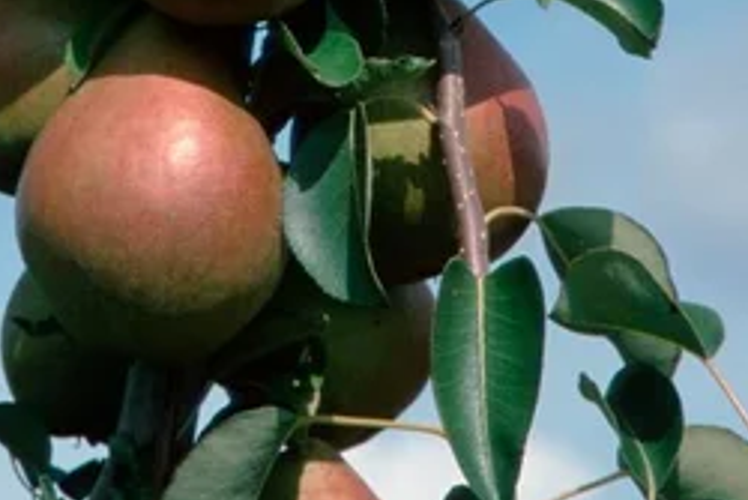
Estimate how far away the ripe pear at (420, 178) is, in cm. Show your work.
Edges: (475, 18), (388, 286)
Physical size ≈ 7.3 cm
Apparent size = √((475 − 388)² + (286 − 18)²) = 282 px
Focal length ≈ 4990 px
Distance from the camera = focal length × physical size ÷ apparent size = 4990 × 7.3 ÷ 282 = 129.2 cm
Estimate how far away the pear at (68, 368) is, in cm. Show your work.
Edges: (2, 316), (115, 425)
Physical size ≈ 4.1 cm
Apparent size = √((115 − 2)² + (425 − 316)²) = 157 px
Distance from the camera = focal length × physical size ÷ apparent size = 4990 × 4.1 ÷ 157 = 130.3 cm
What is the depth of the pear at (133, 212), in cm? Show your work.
Edges: (149, 16), (149, 362)
Physical size ≈ 8.6 cm
Apparent size = 362 − 16 = 346 px
Distance from the camera = focal length × physical size ÷ apparent size = 4990 × 8.6 ÷ 346 = 124.0 cm
